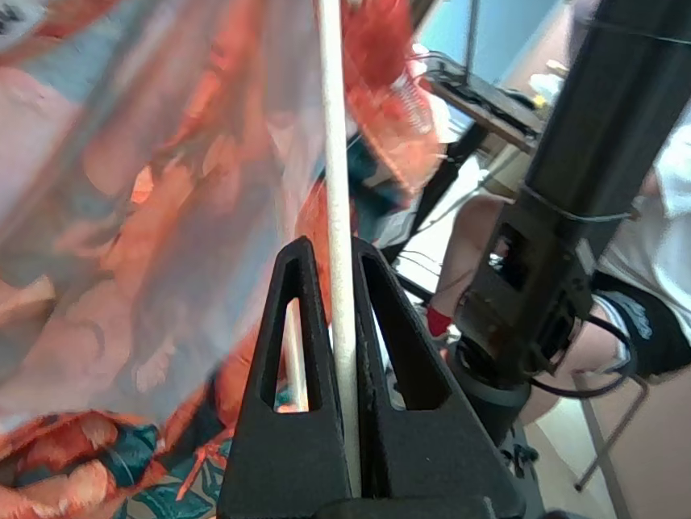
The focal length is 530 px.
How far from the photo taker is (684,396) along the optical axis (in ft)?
4.71

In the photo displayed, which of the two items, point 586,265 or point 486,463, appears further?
point 586,265

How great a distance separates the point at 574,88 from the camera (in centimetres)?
33.9

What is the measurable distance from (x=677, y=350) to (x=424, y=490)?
1245mm

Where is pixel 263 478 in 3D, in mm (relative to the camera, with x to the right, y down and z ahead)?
(-12, 31, 71)

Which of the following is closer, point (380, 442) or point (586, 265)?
point (380, 442)

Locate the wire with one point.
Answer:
(334, 140)

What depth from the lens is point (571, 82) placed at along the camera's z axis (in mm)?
340

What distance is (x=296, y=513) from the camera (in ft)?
0.22

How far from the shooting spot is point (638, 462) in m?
1.48

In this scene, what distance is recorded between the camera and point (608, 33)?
0.32 m

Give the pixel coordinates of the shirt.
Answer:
(6, 221)

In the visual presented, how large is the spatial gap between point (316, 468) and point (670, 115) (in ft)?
1.10

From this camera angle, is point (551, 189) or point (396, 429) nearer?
point (396, 429)

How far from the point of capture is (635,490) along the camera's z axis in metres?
1.46

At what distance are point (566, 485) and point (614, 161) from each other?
1.47 metres

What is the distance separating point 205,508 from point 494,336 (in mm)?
251

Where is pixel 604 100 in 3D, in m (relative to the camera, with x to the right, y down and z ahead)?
(0.148, -0.092, 0.325)

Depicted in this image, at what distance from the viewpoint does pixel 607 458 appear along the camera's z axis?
1.59 meters
